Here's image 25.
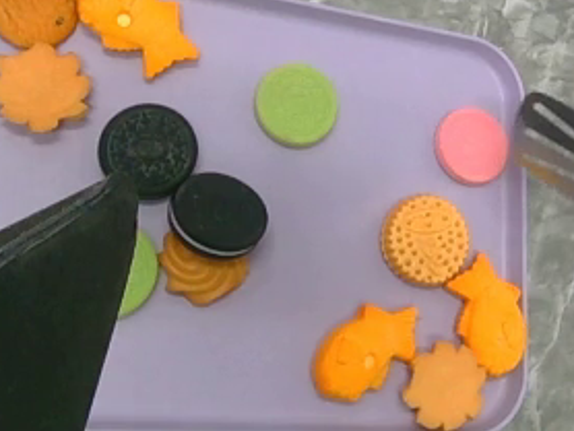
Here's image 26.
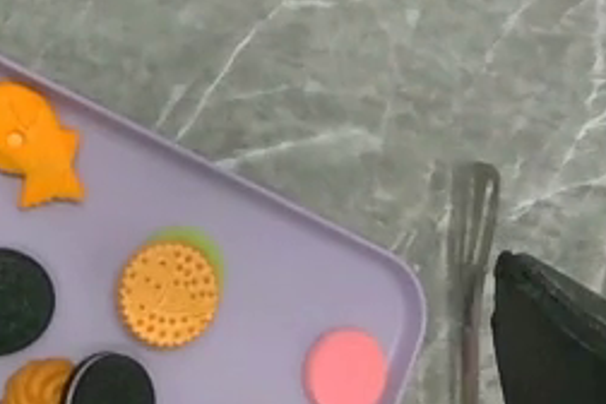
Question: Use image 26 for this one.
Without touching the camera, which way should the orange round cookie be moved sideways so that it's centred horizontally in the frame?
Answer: Right.

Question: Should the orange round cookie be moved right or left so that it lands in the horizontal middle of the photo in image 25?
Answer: Left.

